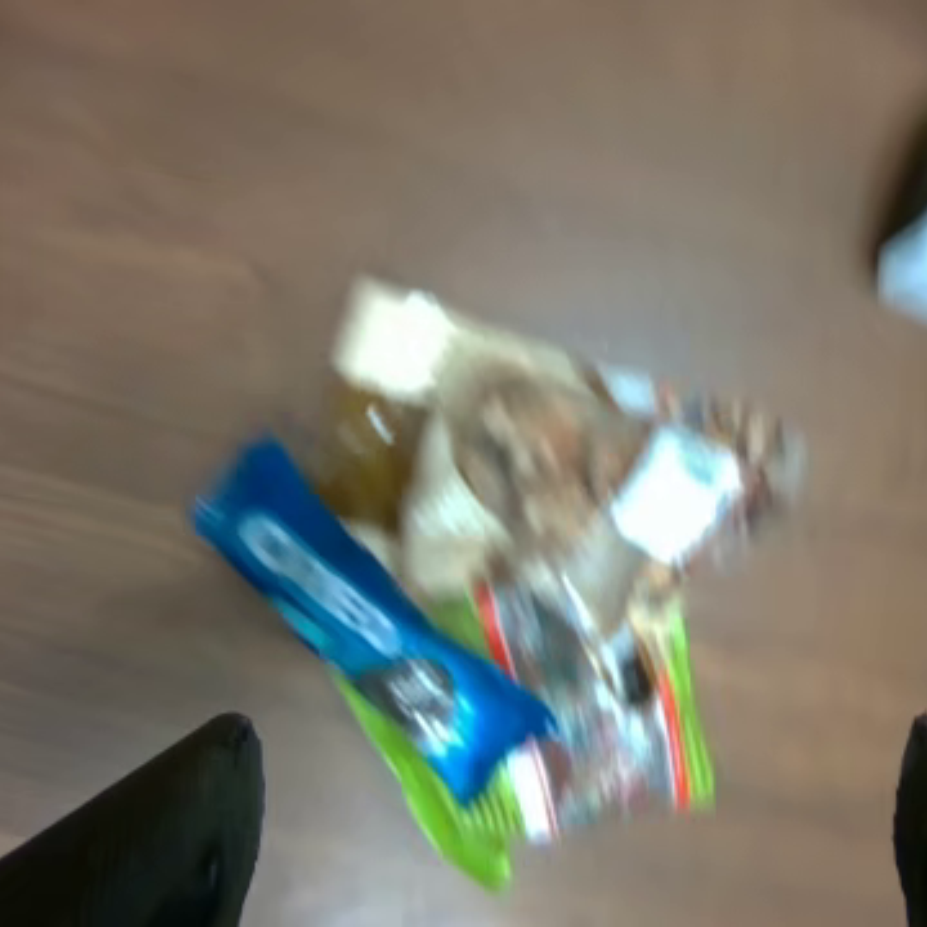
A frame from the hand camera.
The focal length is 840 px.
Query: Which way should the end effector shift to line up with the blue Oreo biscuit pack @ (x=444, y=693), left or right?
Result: left
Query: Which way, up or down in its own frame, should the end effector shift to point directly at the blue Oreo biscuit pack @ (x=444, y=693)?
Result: down
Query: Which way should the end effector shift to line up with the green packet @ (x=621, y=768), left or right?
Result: right
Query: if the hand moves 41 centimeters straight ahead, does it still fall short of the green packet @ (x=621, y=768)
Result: no
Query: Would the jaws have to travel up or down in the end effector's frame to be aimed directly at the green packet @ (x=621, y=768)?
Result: down
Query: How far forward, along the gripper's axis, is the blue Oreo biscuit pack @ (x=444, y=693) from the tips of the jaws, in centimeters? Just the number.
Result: 19.9
